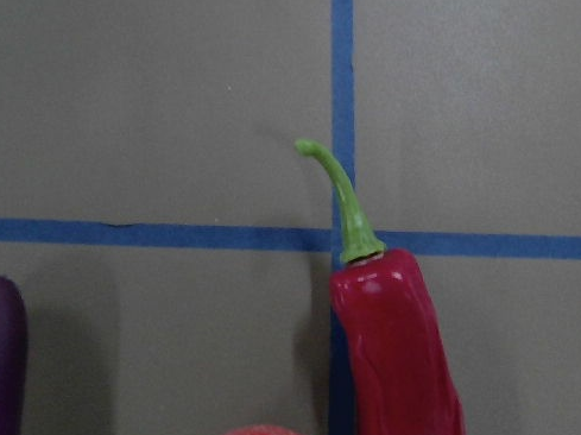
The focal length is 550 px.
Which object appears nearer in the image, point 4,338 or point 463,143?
point 4,338

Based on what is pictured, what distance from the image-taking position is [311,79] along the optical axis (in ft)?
0.80

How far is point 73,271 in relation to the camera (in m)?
0.23

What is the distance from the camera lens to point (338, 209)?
0.23 m

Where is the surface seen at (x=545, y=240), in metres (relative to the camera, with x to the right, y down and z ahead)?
(0.107, 0.010, 0.230)

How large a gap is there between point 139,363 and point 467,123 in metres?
0.17

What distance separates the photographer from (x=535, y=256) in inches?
9.00

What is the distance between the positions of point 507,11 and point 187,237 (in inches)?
7.00

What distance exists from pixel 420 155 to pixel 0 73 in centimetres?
19.1

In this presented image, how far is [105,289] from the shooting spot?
22.7 centimetres

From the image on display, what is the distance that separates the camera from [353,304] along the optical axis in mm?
193

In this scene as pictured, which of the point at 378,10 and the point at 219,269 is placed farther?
the point at 378,10

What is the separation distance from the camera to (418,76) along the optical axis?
244 millimetres

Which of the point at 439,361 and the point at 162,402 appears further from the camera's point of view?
the point at 162,402

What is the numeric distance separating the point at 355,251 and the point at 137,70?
0.13 metres

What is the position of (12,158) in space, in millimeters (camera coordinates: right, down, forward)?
(-121, -26, 238)

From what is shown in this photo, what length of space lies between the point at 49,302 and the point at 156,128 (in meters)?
0.09

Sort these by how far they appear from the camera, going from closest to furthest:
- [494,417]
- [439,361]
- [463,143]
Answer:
[439,361], [494,417], [463,143]

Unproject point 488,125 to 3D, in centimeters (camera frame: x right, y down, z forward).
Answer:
(8.7, -4.0, 23.9)

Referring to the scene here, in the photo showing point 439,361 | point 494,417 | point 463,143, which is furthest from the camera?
point 463,143

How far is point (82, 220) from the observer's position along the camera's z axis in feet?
0.76

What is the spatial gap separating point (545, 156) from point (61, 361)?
0.22 meters

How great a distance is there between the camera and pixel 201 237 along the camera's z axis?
0.757ft
